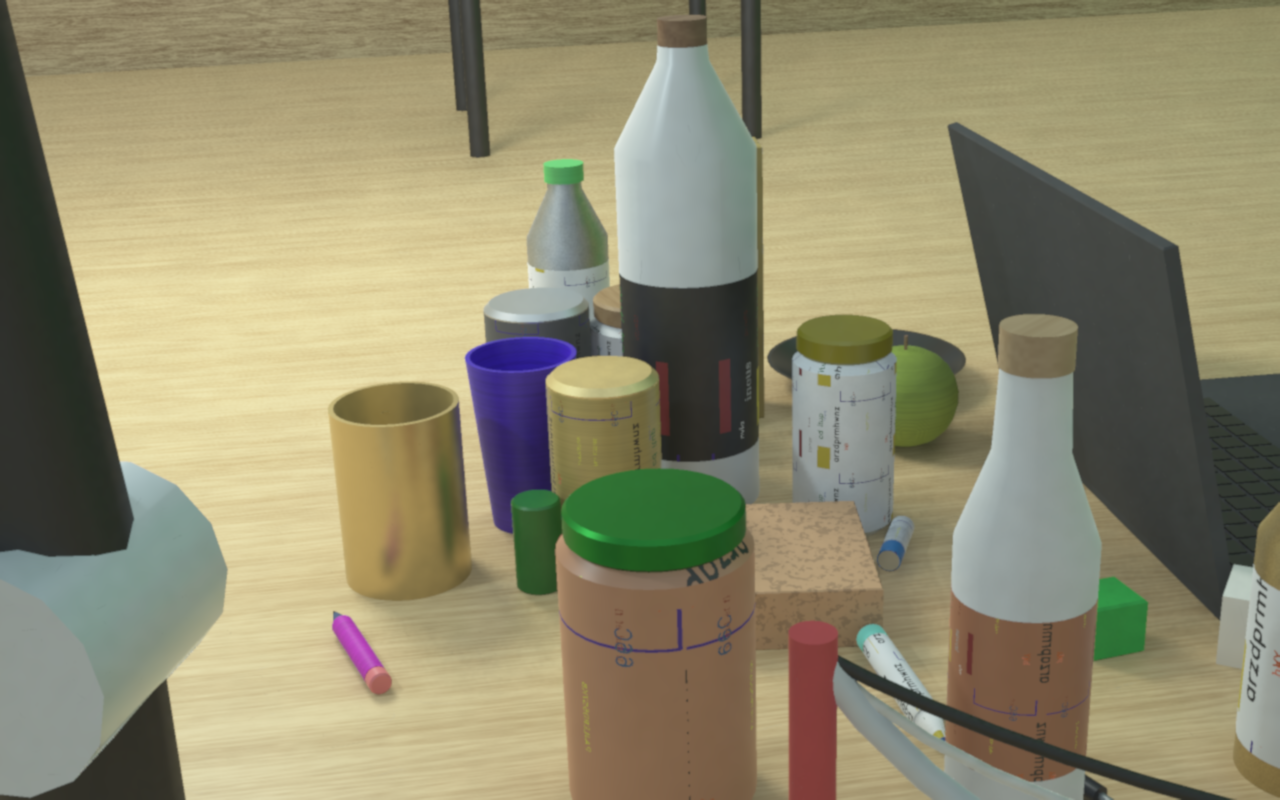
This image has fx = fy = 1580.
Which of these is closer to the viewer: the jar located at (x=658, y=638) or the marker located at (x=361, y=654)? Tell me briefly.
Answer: The jar, by the look of it.
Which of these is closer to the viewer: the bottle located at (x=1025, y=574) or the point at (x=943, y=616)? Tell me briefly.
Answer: The bottle located at (x=1025, y=574), by the look of it.
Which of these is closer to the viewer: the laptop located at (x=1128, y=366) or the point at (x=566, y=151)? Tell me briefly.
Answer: The laptop located at (x=1128, y=366), by the look of it.
